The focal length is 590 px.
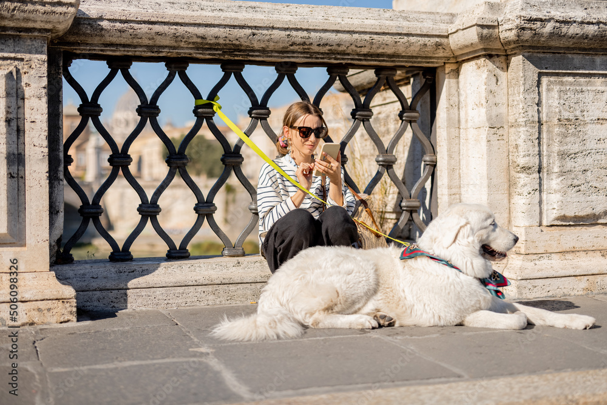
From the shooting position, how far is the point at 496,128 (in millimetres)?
4219

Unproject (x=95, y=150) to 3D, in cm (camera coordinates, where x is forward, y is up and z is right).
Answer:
(6388, 559, -2252)

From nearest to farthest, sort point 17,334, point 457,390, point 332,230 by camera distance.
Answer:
point 457,390 < point 17,334 < point 332,230

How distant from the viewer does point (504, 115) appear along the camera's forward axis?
166 inches

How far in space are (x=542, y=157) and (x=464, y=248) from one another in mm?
1375

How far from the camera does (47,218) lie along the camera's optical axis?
3.46 metres

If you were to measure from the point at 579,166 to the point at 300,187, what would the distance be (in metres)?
2.04

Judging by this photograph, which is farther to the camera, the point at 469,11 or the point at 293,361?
the point at 469,11

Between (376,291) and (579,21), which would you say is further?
(579,21)

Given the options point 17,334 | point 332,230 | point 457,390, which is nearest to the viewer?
point 457,390

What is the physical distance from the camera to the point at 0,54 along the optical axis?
3363 millimetres

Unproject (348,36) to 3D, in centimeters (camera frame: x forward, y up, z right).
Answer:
(411, 116, 32)

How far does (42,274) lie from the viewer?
342 cm

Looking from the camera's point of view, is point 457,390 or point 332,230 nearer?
point 457,390

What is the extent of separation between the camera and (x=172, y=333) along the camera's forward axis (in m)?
3.12

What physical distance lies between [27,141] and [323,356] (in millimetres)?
2116

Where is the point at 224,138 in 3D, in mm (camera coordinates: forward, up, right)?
(4246, 459, -570)

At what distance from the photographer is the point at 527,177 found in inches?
163

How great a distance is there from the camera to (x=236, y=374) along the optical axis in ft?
7.81

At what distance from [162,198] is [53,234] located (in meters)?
45.4

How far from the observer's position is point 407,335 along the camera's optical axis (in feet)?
10.1

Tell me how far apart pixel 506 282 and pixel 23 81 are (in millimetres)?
3016

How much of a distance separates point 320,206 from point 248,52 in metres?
1.17
